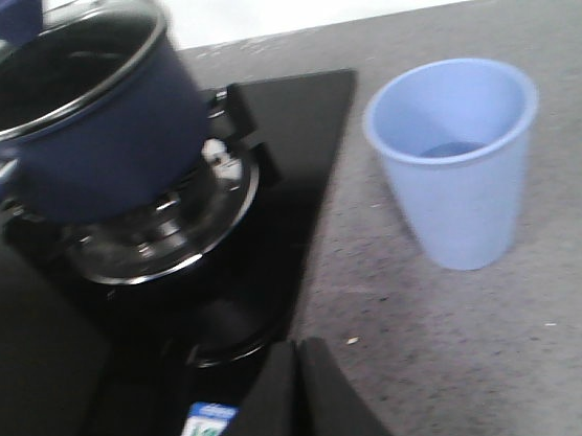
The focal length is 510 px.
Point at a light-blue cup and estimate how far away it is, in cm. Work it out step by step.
Location: (448, 125)
Endpoints: (426, 253), (460, 59)
Apparent span = √((460 - 426)² + (253 - 59)²) = 197 px
Actual span ≈ 11.4 cm
Distance from the camera = focal length × actual span / apparent span = 510 × 11.4 / 197 = 29.5 cm
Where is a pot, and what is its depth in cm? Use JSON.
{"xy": [85, 117], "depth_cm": 27.8}
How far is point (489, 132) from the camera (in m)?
0.296
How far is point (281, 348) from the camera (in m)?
0.109
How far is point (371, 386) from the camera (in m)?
0.289
